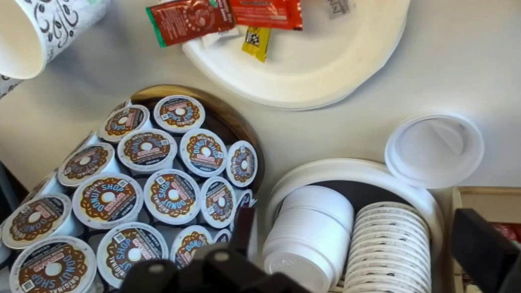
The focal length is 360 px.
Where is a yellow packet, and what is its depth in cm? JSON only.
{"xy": [256, 42], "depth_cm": 34.7}
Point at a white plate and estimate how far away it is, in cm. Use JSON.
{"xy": [307, 87], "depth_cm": 36.2}
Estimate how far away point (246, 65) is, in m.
0.37
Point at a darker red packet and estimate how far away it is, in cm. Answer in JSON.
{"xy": [190, 22], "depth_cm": 33.8}
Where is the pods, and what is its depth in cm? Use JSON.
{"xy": [109, 198], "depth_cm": 29.2}
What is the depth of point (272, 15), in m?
0.31
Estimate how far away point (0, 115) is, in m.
0.52
